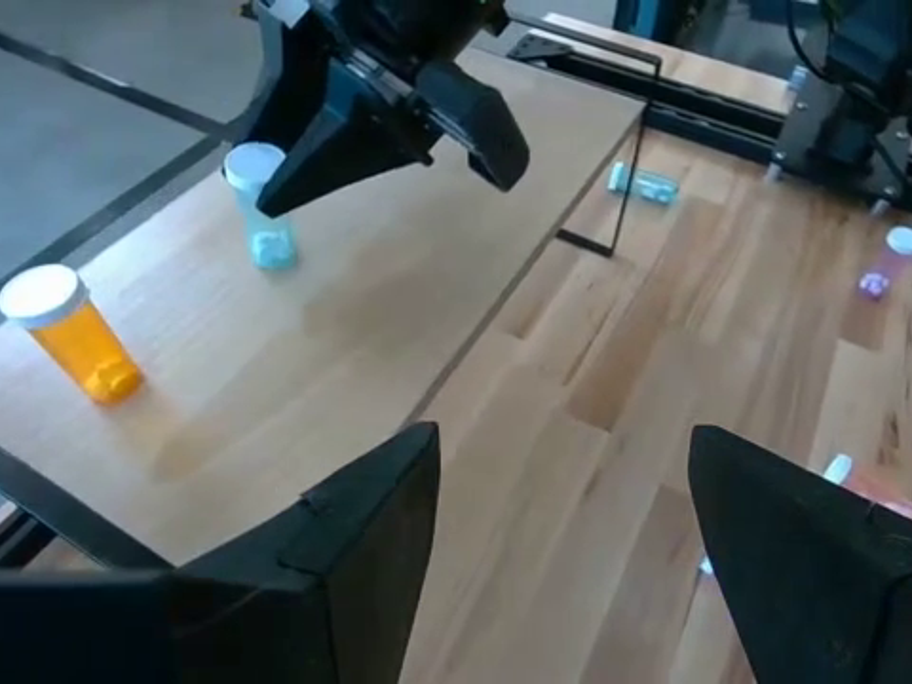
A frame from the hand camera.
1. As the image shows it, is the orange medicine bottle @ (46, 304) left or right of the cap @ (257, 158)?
left
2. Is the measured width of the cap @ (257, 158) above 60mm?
no
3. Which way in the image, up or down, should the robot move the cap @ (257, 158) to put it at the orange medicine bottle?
down
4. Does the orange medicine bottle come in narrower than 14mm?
no
